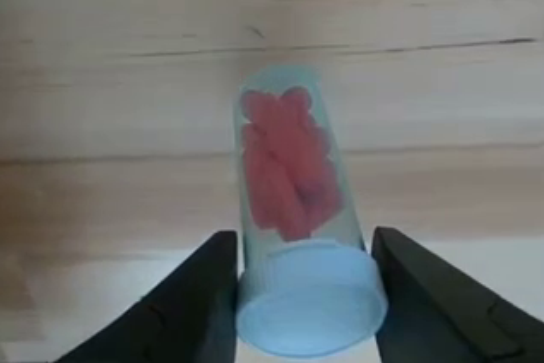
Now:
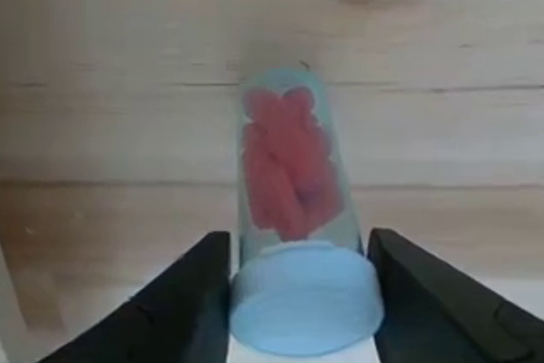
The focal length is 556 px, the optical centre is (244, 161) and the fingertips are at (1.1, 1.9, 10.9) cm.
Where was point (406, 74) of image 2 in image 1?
[364, 36]
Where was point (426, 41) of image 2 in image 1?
[383, 1]
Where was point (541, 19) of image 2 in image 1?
out of view
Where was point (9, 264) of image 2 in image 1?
out of view
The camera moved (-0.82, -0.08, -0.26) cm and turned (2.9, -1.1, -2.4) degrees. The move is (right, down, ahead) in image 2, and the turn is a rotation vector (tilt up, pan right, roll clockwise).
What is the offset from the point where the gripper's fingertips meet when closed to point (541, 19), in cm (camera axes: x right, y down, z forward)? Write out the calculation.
In image 1: out of view, so can't triangulate
Depth by eye ≈ 13.2 cm
Right of the camera = (x - centre x) × depth / focal length = (541 - 244) × 13.2 / 556 = 7.1 cm
Down from the camera = (y - centre y) × depth / focal length = (19 - 161) × 13.2 / 556 = -3.4 cm
Offset = (right, down, depth) - fingertips = (7.1, -3.4, 13.2) - (1.1, 1.9, 10.9) = (6.0, -5.3, 2.3) cm
Between the fingers? no
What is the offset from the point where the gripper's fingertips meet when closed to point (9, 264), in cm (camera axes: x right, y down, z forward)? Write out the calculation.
In image 1: out of view, so can't triangulate
Depth by eye ≈ 17.2 cm
Right of the camera = (x - centre x) × depth / focal length = (9 - 244) × 17.2 / 556 = -7.3 cm
Down from the camera = (y - centre y) × depth / focal length = (264 - 161) × 17.2 / 556 = 3.2 cm
Offset = (right, down, depth) - fingertips = (-7.3, 3.2, 17.2) - (1.1, 1.9, 10.9) = (-8.4, 1.3, 6.3) cm
Between the fingers? no
